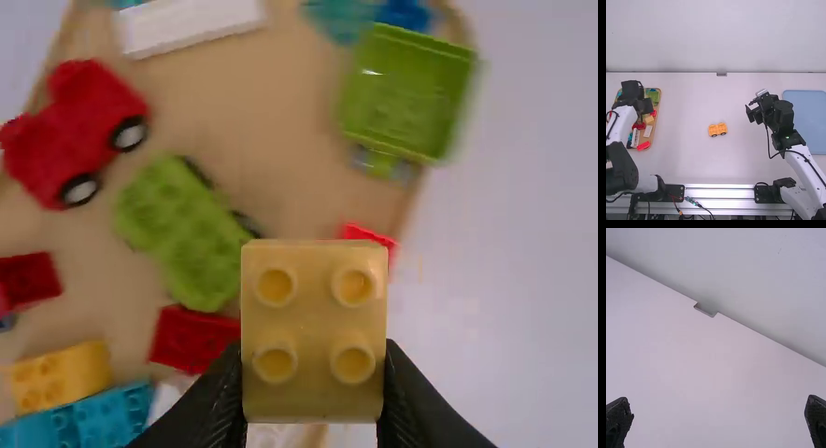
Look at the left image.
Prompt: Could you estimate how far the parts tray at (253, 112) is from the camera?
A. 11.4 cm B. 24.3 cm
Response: B.

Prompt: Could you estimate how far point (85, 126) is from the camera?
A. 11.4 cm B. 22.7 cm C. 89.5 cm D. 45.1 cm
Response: B.

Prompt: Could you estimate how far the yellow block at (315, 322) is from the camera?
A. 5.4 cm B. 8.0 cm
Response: B.

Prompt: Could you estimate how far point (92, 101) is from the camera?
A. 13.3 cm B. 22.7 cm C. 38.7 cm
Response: B.

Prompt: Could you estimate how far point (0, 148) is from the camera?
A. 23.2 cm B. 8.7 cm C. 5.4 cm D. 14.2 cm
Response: A.

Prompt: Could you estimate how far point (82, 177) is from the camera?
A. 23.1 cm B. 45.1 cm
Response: A.

